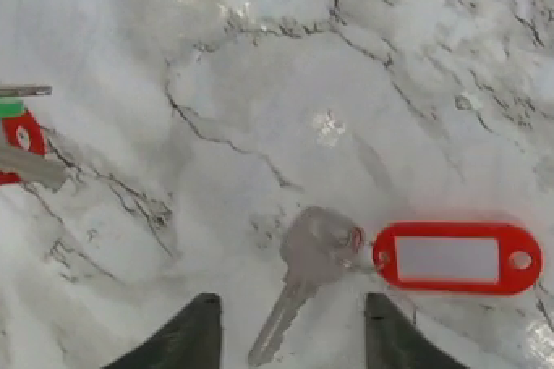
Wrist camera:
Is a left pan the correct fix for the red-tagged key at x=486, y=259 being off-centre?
No
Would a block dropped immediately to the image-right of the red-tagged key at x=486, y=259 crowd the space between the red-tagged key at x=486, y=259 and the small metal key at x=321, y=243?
No
